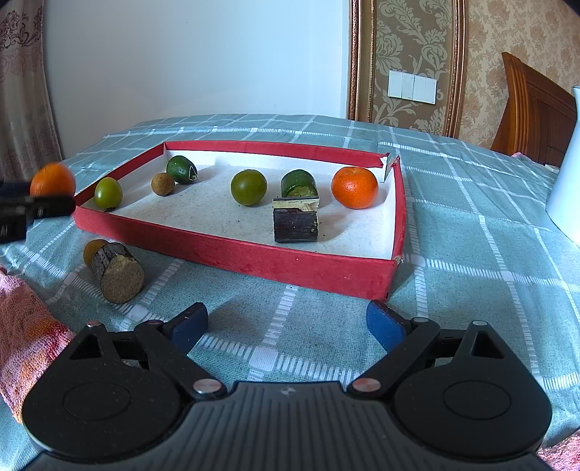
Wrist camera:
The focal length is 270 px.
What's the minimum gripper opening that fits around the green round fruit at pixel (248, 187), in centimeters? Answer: 3.4 cm
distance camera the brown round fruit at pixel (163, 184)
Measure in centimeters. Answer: 26.7 cm
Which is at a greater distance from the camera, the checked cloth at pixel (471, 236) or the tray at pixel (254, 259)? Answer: the checked cloth
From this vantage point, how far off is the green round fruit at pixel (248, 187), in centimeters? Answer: 24.4 cm
